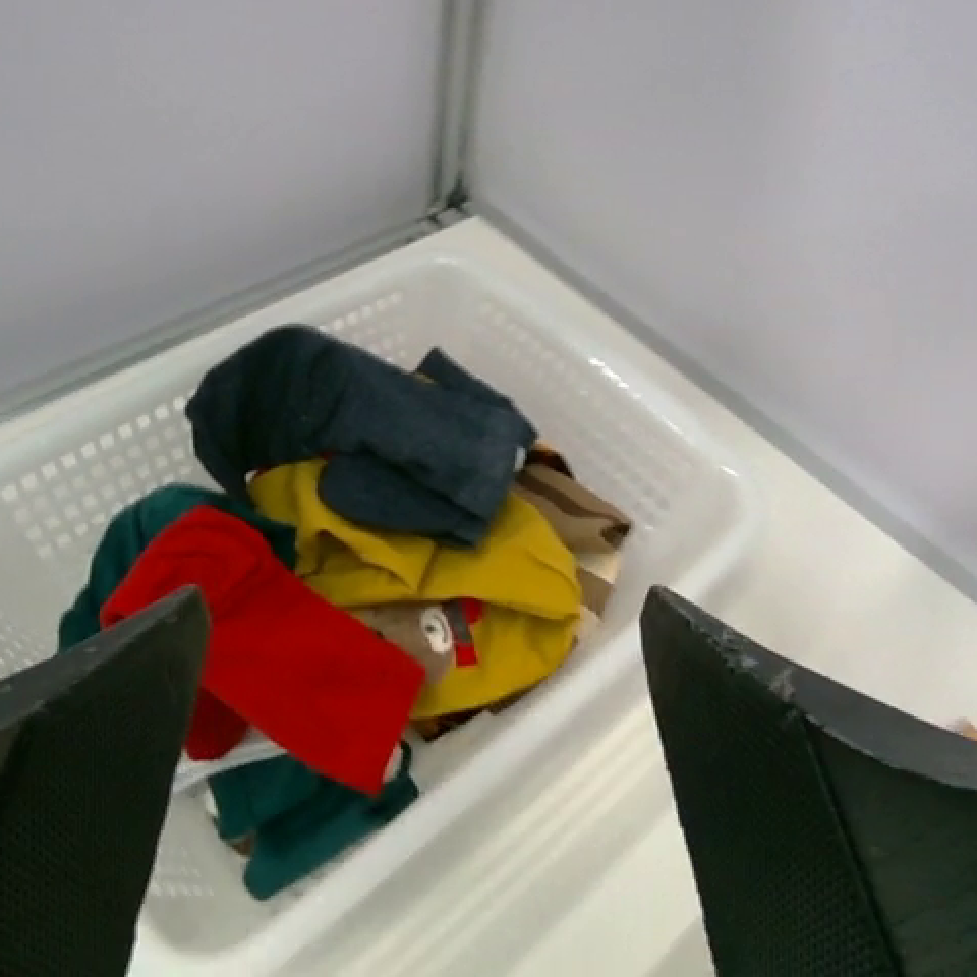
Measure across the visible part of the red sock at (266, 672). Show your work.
Physical span ~ 12.7 cm
Opposite edges: (135, 564), (383, 769)
Span in pixels = sqrt((383 - 135)**2 + (769 - 564)**2) = 322 px
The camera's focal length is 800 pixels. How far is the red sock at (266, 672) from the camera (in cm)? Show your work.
Depth = focal length * physical span / span in pixels = 800 * 12.7 / 322 = 31.6 cm
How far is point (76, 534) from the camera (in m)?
0.414
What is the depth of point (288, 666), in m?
0.316
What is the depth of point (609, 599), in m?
0.445
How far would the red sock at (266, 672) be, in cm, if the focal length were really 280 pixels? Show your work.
Depth = focal length * physical span / span in pixels = 280 * 12.7 / 322 = 11.0 cm
